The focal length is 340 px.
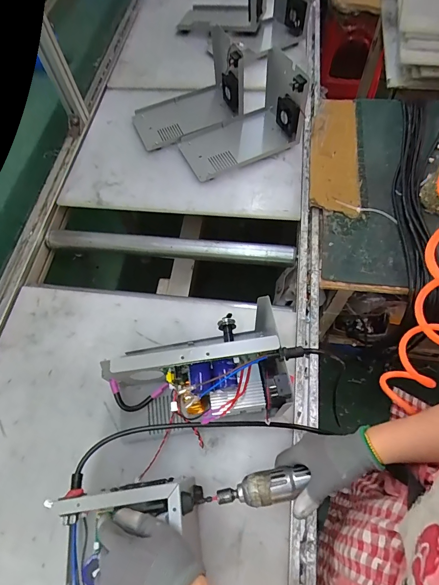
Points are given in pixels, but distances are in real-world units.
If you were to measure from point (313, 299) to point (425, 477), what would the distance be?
1.151 ft

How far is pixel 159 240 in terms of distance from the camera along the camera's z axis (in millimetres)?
785

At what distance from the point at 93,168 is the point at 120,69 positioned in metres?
0.395

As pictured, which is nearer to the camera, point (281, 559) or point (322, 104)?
point (281, 559)

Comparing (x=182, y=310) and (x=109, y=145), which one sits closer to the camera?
(x=182, y=310)

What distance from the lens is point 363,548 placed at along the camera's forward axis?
39.3 centimetres

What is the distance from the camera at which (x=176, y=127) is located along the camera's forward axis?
2.921 ft

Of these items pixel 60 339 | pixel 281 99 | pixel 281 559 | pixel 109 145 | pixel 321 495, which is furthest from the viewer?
pixel 109 145

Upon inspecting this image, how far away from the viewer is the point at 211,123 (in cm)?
88.7

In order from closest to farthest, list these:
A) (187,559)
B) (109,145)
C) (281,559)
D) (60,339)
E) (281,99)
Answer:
(187,559)
(281,559)
(60,339)
(281,99)
(109,145)

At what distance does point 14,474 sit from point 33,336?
24.4cm

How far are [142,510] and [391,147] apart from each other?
0.940m

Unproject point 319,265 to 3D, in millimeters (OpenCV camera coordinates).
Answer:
(213, -58, 719)

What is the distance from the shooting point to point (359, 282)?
0.706 metres

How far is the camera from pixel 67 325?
2.243ft

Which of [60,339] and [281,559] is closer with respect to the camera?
[281,559]

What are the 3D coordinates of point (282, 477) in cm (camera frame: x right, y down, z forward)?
(8.6, 25.3, 46.2)

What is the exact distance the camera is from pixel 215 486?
549mm

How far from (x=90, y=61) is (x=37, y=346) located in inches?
35.91

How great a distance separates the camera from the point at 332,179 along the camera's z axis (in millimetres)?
813

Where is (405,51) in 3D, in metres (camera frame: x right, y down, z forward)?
(0.505, -0.653, 0.915)

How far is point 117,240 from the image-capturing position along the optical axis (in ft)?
2.594

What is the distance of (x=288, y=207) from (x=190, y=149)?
0.971 ft
